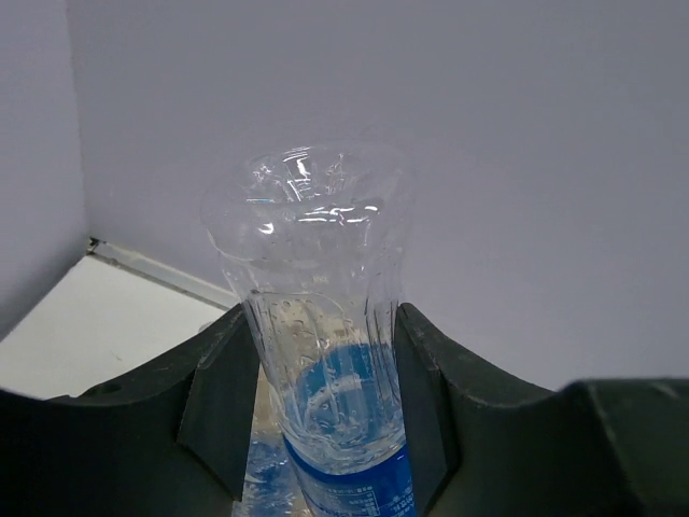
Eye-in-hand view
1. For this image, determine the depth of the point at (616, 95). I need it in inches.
About 15.7 in.
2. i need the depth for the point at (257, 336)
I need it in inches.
About 5.5 in.
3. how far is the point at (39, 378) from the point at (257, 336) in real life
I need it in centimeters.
About 51.9 cm.
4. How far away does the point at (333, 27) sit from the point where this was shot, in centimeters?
About 41.0 cm.
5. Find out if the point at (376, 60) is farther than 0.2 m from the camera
Yes.
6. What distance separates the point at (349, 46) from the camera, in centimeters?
About 41.9 cm.
